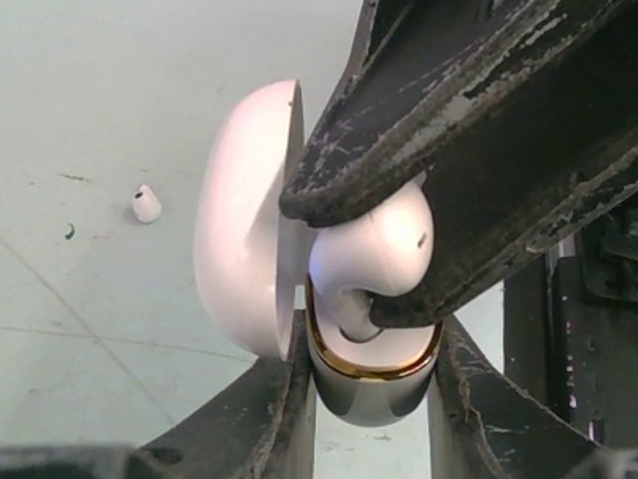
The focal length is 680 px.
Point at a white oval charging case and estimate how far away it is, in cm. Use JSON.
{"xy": [249, 252], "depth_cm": 9.9}
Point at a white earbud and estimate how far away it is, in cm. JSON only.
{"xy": [375, 249], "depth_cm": 8.7}
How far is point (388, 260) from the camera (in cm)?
8.8
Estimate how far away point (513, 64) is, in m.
0.081
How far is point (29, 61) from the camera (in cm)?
49.6
